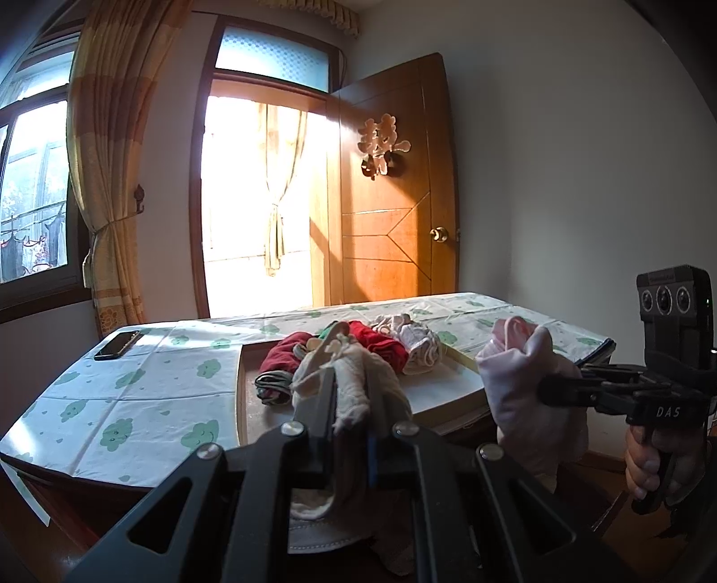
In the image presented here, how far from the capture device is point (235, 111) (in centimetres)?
223.2

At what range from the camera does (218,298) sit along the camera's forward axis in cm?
260.7

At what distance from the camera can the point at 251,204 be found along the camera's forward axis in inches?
107.40

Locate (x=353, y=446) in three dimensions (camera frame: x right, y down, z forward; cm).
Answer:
(0.1, 4.8, 8.5)

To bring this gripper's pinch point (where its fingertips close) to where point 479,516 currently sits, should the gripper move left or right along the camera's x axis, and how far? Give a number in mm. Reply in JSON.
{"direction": "right", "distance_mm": 36}

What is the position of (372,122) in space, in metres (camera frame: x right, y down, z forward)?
(0.113, -0.950, 1.183)

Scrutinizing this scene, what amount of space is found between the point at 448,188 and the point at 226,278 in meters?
2.37

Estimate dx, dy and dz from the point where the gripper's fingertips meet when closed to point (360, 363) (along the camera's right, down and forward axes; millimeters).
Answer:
(5, -10, -12)

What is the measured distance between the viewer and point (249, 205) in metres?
2.71

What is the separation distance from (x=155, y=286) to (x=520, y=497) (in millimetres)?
1288

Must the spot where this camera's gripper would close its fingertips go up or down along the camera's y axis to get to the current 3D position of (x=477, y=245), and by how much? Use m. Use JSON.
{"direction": "up", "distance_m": 0.295}

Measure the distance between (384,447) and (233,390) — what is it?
1.061 ft

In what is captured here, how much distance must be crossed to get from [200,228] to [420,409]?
3.909 ft

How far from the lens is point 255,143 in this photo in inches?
98.02

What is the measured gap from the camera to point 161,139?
2.719 feet

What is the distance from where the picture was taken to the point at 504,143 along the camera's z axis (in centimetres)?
84.3

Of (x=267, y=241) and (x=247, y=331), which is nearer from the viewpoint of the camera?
(x=247, y=331)

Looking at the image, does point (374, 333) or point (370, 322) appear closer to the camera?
point (374, 333)

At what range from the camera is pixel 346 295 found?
5.145 feet

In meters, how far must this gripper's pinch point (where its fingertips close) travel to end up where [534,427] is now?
0.12

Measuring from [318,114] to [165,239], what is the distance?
4.073ft

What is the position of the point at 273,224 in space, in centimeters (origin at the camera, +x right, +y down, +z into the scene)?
(-85.9, -91.6, 287.6)

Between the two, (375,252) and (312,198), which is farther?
(312,198)

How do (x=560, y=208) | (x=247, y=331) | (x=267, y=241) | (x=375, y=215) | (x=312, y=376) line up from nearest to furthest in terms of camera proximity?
(x=312, y=376)
(x=247, y=331)
(x=560, y=208)
(x=375, y=215)
(x=267, y=241)

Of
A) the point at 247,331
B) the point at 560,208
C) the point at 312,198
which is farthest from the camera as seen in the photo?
the point at 312,198

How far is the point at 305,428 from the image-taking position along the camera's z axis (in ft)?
0.26

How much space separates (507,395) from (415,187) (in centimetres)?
116.3
